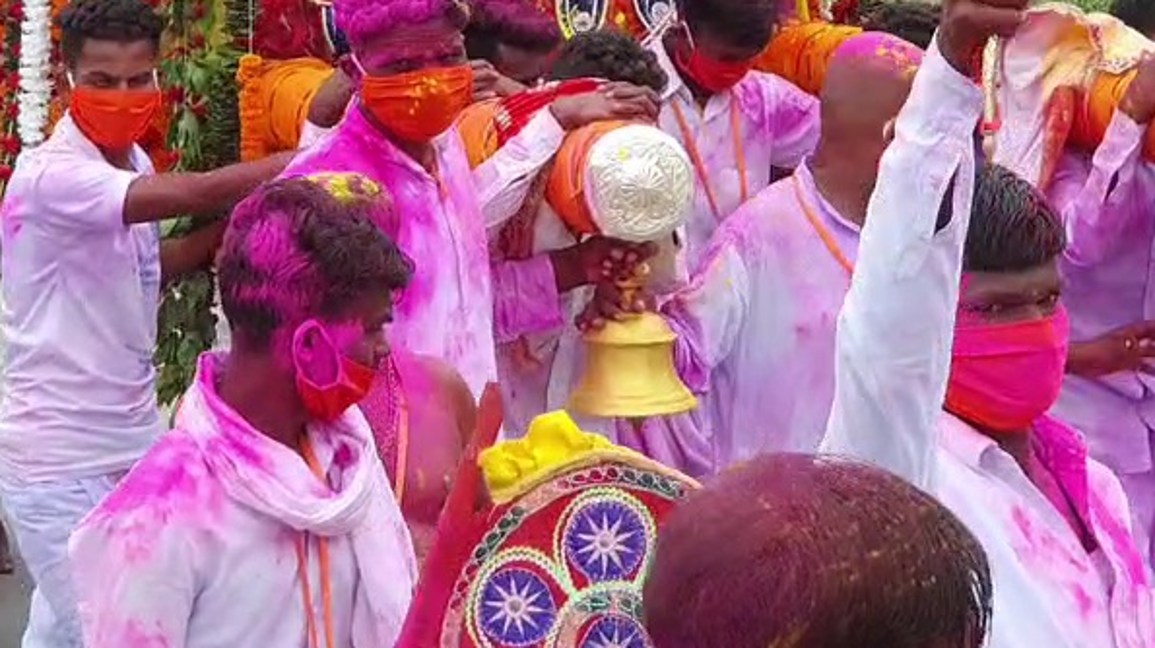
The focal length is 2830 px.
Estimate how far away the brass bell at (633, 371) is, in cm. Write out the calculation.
Opposite edges: (569, 401), (699, 401)
Actual span ~ 23.6 cm
Apparent span = 699 - 569 = 130 px
Depth = focal length * actual span / apparent span = 2830 * 23.6 / 130 = 513.8 cm
